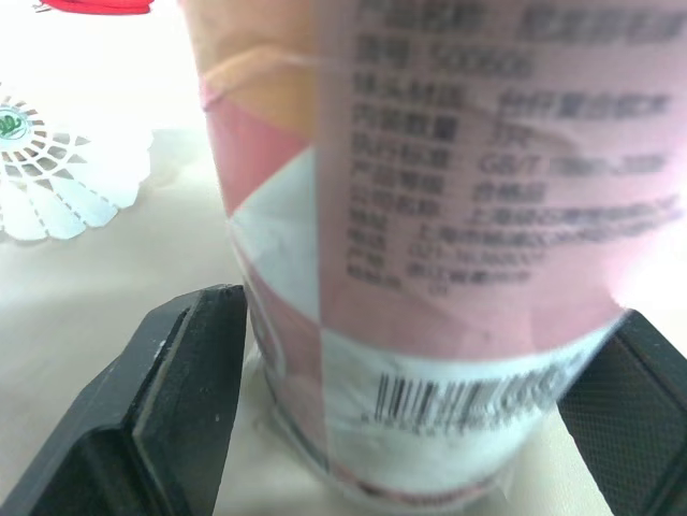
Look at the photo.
Input: The spot at pixel [170, 313] or the spot at pixel [110, 151]: which one is farther away from the camera?
Output: the spot at pixel [110, 151]
Input: Assess if the spot at pixel [581, 426] is at a larger distance from the camera than the spot at pixel [312, 53].
Output: yes
Input: Distance of the spot at pixel [306, 442] from the lens?
Output: 7.8 cm
Input: I want to know how far the spot at pixel [581, 426] is from the spot at pixel [170, 313].
Output: 7.8 cm
Input: Tell me how far into the scene the spot at pixel [68, 281] sits, measured from the camera.
Output: 11.6 cm
Input: the depth at the spot at pixel [88, 284]?
Output: 11.5 cm
Input: If you measured straight from the spot at pixel [110, 151] to the spot at pixel [306, 442] with a ruler, what would you get?
Output: 11.3 cm
